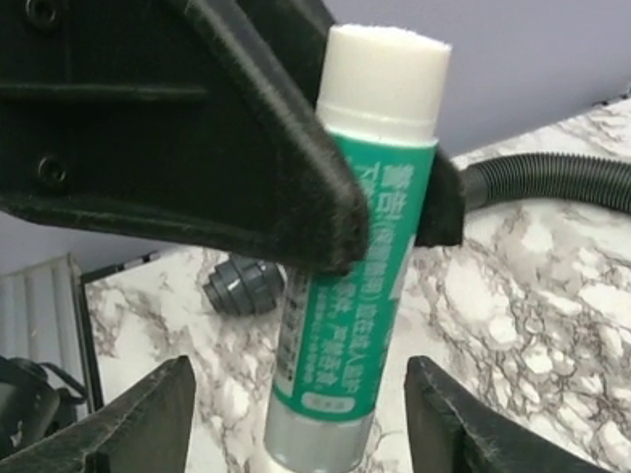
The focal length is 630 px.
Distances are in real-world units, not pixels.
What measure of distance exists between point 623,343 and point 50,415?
1.511ft

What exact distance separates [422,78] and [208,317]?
54.8cm

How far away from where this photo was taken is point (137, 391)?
0.119 metres

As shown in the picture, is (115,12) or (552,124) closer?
(115,12)

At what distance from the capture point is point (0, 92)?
0.387 ft

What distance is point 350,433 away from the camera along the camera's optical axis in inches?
4.11

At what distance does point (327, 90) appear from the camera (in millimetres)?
93

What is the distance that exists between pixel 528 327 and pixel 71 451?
51.9cm

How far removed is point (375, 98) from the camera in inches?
3.49

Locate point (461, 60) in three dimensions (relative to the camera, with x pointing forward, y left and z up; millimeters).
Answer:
(740, -167, 201)

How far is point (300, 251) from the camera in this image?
0.304 ft

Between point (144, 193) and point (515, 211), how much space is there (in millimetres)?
605

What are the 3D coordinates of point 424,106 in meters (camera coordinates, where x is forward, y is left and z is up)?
(0.091, -0.015, 0.018)

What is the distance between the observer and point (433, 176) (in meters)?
0.100

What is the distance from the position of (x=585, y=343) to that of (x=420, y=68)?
0.509 m

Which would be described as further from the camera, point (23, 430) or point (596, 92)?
point (596, 92)

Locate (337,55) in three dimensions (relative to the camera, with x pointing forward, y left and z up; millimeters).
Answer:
(90, -3, 25)

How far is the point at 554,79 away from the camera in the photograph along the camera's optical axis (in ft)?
2.646

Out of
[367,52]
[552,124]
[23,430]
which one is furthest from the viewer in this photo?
[552,124]

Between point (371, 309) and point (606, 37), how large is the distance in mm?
825

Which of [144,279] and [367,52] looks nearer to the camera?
[367,52]

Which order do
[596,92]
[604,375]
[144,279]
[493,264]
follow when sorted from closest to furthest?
[604,375] → [493,264] → [144,279] → [596,92]

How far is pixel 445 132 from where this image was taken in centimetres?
79.2
